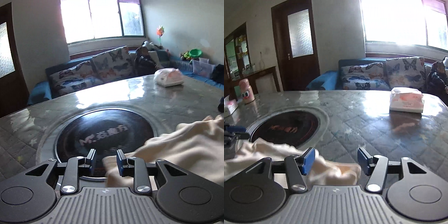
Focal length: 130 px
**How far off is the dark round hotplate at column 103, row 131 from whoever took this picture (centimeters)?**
30.1 centimeters

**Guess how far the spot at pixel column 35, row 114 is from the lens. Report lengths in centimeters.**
41.6 centimeters

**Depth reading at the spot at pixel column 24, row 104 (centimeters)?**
180.4 centimeters

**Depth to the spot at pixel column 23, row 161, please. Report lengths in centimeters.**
22.4 centimeters

